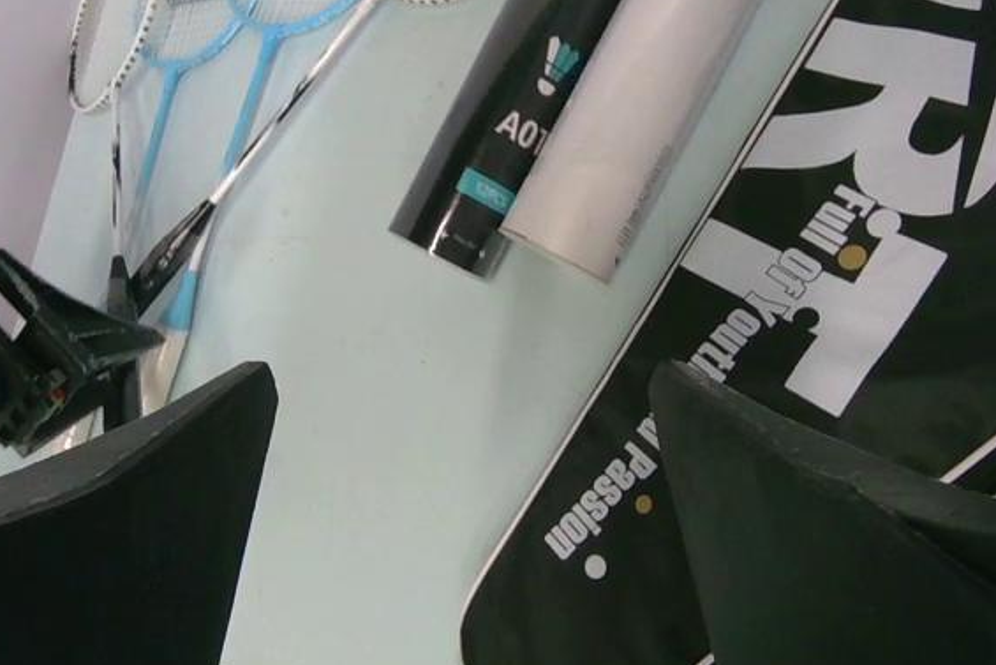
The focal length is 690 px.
Is the black bag @ (x=813, y=276) leftward or rightward of the gripper? Right.
In gripper-forward terms, how far away is the black bag @ (x=813, y=276) from the tips? (in centimetres) No need to be exact. Roughly 12 centimetres.
